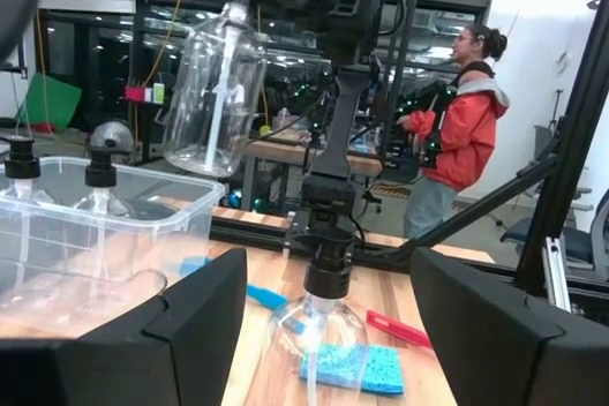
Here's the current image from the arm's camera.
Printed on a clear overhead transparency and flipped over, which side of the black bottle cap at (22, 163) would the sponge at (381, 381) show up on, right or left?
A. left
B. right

A.

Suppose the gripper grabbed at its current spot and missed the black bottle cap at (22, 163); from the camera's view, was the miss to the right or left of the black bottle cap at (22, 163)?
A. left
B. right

B.

